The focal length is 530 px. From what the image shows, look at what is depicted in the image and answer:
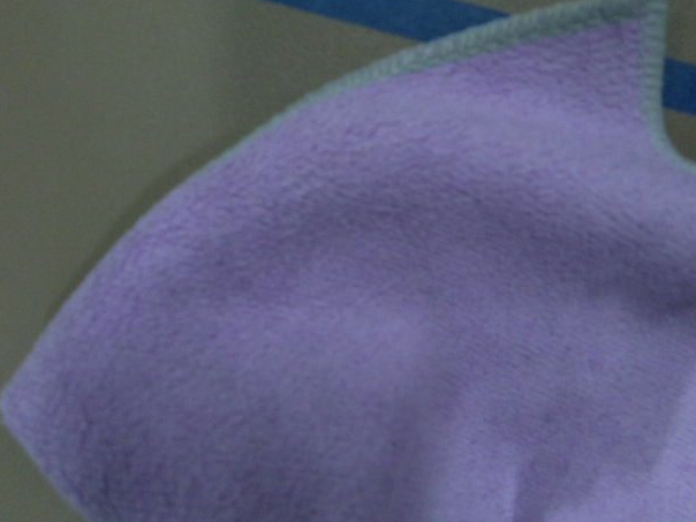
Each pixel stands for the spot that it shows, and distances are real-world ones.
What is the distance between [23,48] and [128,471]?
9.7 centimetres

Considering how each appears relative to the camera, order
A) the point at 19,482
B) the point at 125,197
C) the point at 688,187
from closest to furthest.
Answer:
the point at 688,187
the point at 125,197
the point at 19,482

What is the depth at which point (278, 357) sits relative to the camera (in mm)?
120

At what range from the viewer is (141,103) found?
12.2 centimetres

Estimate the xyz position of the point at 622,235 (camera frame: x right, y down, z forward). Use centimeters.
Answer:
(5.7, -0.5, 11.0)

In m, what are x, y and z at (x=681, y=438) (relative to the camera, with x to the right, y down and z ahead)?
(0.087, 0.047, 0.140)

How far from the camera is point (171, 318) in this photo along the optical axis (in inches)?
4.45

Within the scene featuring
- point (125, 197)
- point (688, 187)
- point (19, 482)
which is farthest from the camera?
point (19, 482)

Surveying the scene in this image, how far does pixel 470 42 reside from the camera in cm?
11.6

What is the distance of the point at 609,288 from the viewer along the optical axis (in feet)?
0.40

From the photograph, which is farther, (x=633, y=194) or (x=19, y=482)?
(x=19, y=482)

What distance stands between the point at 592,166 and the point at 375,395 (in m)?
0.07

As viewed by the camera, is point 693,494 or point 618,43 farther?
point 693,494

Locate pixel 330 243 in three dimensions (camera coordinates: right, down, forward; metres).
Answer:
(-0.004, -0.004, 0.116)

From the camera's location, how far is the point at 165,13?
0.12 m

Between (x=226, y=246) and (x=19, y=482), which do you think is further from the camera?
(x=19, y=482)

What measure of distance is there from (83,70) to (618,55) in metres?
0.12

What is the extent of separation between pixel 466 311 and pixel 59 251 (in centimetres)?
10.1

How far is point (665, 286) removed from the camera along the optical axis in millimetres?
118

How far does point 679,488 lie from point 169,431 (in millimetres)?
133

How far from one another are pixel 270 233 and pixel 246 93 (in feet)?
0.11

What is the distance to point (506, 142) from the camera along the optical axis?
108mm

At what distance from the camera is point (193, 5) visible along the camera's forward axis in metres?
0.12
